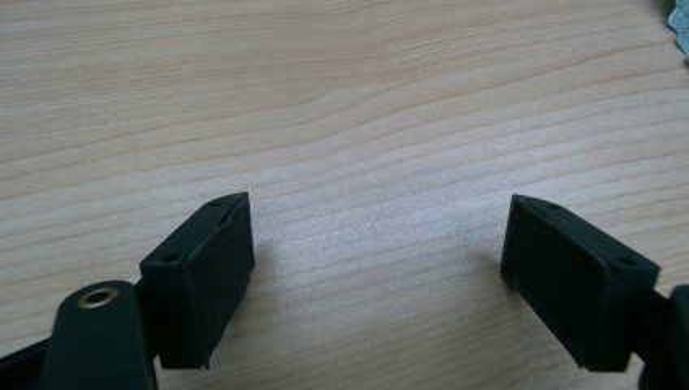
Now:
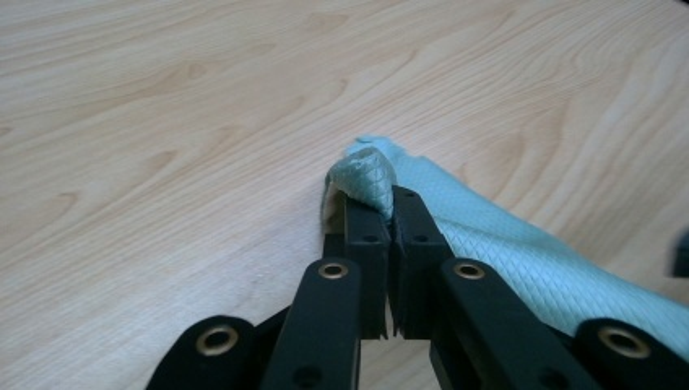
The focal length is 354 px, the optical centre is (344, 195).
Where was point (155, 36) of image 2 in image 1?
out of view
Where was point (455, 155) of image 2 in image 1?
out of view
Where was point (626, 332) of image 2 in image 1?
on the gripper
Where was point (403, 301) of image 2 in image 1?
on the gripper
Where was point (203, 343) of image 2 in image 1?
on the gripper
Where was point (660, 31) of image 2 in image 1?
out of view
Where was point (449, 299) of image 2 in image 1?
on the gripper
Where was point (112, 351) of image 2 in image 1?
[546, 43]
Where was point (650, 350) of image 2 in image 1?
on the gripper
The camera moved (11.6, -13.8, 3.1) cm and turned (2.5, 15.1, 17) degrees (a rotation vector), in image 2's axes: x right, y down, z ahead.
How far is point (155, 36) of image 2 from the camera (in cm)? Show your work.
Same point in image 1: out of view, so can't triangulate
Depth by eye ~ 24.8 cm
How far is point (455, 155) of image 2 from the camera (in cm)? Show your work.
Same point in image 1: out of view, so can't triangulate
Depth by eye ~ 20.9 cm
